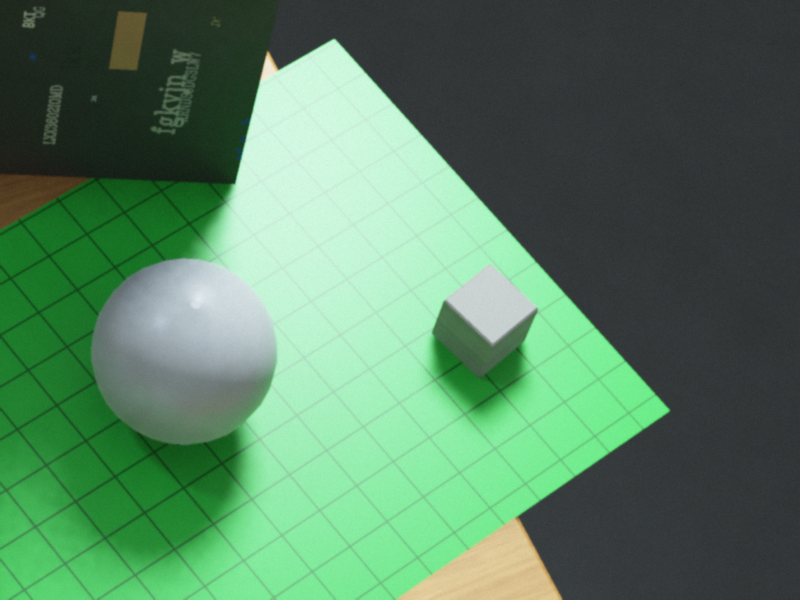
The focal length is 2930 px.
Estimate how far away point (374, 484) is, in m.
1.076
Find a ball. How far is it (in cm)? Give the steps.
Location: (184, 351)
Opposite edges: (95, 327), (273, 375)
Size in pixels = √((273 - 95)² + (375 - 327)²) = 184 px
Actual size ≈ 6.6 cm
Distance from the camera = focal length · actual size / size in pixels = 2930 · 6.6 / 184 = 105.1 cm
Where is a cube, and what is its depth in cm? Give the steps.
Location: (484, 320)
Opposite edges: (453, 352), (515, 287)
Size in pixels = √((515 - 453)² + (352 - 287)²) = 90 px
Actual size ≈ 3.5 cm
Distance from the camera = focal length · actual size / size in pixels = 2930 · 3.5 / 90 = 113.9 cm
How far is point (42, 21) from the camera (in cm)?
103.3
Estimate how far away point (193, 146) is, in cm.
110.7
